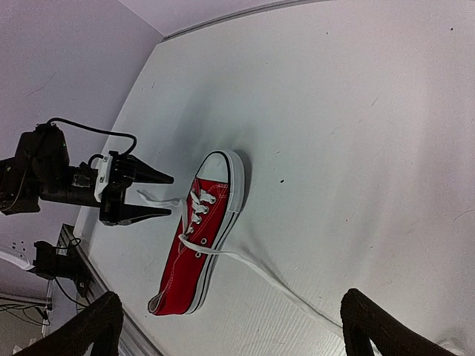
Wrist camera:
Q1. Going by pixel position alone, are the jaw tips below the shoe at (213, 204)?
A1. Yes.

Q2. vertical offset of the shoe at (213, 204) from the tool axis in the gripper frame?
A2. For the arm to point straight at the shoe at (213, 204), its up/down shift in the gripper's own frame is 88 mm down.

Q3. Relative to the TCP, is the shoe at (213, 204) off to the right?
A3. no

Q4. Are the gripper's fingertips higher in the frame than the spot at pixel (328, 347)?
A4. Yes.

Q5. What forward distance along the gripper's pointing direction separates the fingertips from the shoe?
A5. The remaining forward travel before the fingers are even with the shoe is 217 mm.

